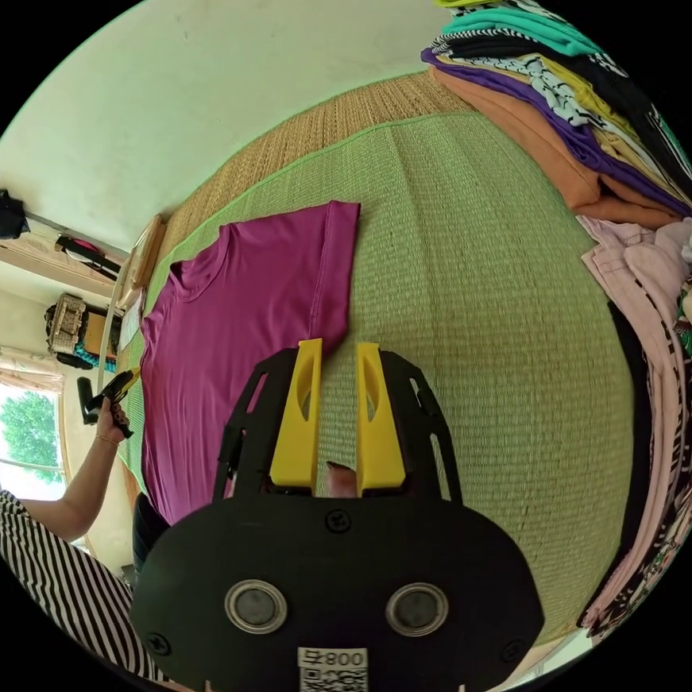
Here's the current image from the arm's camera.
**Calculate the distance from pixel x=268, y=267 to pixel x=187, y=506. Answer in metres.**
The distance is about 0.496 m.

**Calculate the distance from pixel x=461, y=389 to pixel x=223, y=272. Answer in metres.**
The distance is about 0.429 m.

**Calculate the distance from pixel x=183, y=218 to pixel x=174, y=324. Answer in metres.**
The distance is about 0.492 m.

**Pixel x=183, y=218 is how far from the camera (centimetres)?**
61.7 cm.

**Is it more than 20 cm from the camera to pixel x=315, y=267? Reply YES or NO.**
YES

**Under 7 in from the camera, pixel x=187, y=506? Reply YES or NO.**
NO

